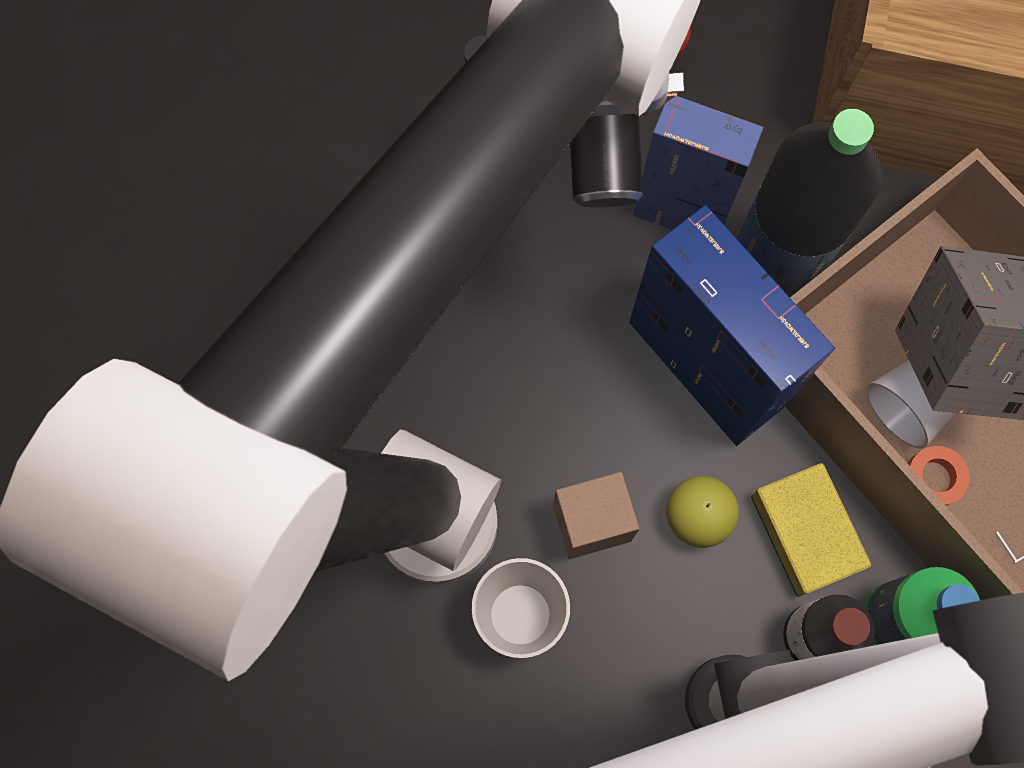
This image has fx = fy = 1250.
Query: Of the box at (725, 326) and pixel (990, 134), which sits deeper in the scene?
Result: I think pixel (990, 134).
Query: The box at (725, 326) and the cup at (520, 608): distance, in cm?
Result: The distance is about 33.3cm.
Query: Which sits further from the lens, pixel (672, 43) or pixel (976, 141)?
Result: Pixel (976, 141) is further away.
